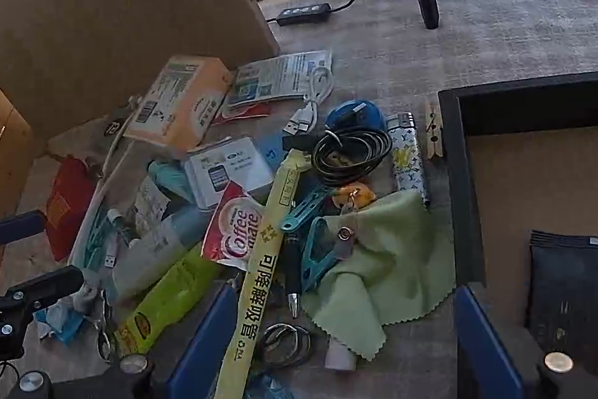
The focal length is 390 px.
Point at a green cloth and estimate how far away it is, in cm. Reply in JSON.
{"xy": [388, 269], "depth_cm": 25.3}
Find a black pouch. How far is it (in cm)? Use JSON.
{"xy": [585, 294], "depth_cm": 19.4}
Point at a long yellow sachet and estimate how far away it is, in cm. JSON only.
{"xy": [254, 300], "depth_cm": 25.7}
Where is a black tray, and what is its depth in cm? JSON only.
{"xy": [460, 169], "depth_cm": 22.8}
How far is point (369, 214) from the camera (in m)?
0.250
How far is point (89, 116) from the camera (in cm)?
51.8
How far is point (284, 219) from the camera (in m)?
0.279
